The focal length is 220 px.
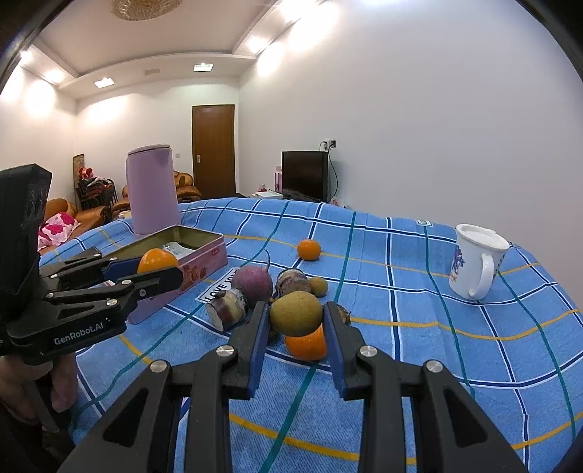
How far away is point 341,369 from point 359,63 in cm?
201.6

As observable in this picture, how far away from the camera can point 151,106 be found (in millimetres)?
2988

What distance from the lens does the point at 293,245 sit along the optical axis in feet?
1.402

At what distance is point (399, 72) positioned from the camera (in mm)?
1024

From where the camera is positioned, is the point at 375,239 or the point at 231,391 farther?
the point at 375,239

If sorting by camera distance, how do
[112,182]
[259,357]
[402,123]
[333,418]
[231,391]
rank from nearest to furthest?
[231,391] → [259,357] → [333,418] → [402,123] → [112,182]

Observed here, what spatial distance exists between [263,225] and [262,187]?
2444 millimetres

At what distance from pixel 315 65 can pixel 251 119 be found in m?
1.894

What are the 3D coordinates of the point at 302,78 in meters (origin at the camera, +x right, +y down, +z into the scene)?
(0.101, -1.875, 1.912)

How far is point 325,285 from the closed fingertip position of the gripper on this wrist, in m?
0.162

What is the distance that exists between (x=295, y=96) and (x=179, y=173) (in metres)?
2.549

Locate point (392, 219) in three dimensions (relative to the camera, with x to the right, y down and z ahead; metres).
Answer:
(0.202, -0.064, 0.424)

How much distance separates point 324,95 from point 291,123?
2.183 ft

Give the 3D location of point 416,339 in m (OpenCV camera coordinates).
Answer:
(0.131, 0.095, 0.200)

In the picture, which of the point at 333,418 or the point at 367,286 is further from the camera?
the point at 367,286

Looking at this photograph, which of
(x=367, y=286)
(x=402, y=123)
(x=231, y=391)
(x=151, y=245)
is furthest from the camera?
(x=402, y=123)

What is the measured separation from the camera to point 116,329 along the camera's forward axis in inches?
3.49

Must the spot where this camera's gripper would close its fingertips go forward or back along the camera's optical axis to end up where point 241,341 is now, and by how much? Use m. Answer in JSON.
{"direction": "back", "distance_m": 0.045}

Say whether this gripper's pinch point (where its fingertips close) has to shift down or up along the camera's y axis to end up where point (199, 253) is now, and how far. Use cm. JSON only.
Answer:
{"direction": "up", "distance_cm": 3.2}

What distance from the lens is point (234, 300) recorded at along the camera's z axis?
22.7cm

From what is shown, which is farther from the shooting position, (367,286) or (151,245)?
(151,245)

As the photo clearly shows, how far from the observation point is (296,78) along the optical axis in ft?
6.594

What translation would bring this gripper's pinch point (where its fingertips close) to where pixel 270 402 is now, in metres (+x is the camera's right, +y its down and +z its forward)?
(-0.019, 0.083, 0.017)

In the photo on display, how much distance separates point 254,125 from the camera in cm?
323.6

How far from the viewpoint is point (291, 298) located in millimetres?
116

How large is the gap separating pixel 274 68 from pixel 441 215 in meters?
2.894

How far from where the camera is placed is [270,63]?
7.922 ft
